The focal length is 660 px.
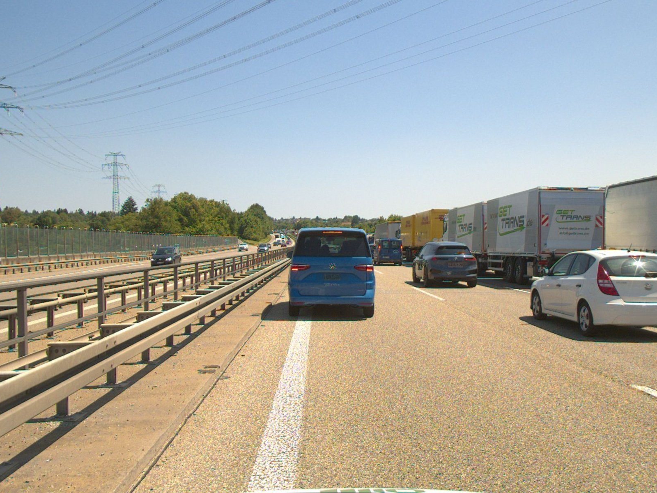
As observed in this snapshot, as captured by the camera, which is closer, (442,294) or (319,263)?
(319,263)

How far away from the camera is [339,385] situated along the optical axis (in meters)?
7.42

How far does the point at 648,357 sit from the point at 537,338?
213 centimetres

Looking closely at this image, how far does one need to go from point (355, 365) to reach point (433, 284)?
17.1 metres

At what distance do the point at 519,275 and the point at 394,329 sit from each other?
16.5 m

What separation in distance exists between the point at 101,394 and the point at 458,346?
568cm

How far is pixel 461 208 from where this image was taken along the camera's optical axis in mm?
37902

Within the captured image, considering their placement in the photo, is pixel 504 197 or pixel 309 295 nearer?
pixel 309 295

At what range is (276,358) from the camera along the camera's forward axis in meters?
9.17

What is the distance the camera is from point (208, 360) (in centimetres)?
849

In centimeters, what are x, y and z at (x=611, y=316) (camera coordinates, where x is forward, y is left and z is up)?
(1105, -474, -112)

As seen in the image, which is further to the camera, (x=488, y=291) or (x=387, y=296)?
(x=488, y=291)

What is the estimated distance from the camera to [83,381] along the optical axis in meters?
4.82

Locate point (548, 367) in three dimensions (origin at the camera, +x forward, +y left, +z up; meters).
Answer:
(8.45, -2.81, -1.48)

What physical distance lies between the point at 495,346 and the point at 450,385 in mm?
3132

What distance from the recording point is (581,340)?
11.1m

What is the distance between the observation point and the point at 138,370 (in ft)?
25.2

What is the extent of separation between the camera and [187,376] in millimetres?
7418

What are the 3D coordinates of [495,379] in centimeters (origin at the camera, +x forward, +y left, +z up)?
(764, -193, -147)

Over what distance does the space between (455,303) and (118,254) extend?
67.4 meters

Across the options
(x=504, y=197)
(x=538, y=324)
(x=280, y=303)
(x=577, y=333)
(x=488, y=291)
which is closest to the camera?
(x=577, y=333)

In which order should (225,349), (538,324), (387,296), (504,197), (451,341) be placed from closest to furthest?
1. (225,349)
2. (451,341)
3. (538,324)
4. (387,296)
5. (504,197)

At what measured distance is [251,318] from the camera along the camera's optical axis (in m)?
13.4
